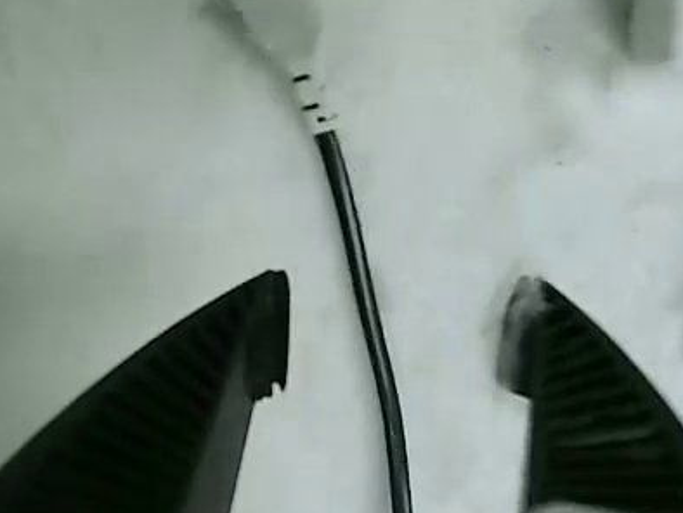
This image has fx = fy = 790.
- Is it more than 10 cm from the camera to pixel (621, 328)? Return a boolean.
- True
- distance camera pixel (617, 444)
Answer in centimeters.
- 9.5 cm.
- What's the z-distance of pixel (494, 378) from the camera? Answer in centimeters.
- 21.2 cm.
